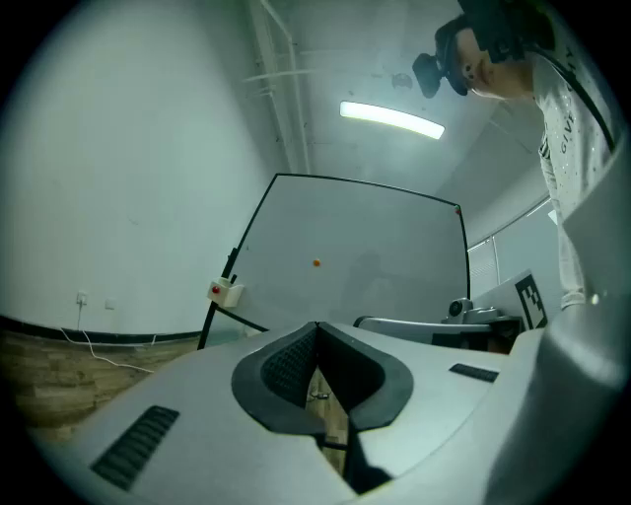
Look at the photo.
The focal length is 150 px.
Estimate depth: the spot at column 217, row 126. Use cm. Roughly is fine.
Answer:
126 cm
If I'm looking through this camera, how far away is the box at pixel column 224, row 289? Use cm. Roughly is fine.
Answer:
60 cm
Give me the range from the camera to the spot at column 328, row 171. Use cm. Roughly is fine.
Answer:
311 cm
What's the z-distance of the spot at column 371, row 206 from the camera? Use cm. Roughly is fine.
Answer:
80 cm
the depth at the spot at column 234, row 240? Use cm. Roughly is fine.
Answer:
225 cm
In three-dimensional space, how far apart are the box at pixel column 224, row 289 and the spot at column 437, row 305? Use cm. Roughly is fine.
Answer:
100 cm
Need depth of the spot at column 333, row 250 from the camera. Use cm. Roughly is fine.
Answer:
73 cm
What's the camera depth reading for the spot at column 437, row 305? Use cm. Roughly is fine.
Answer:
57 cm
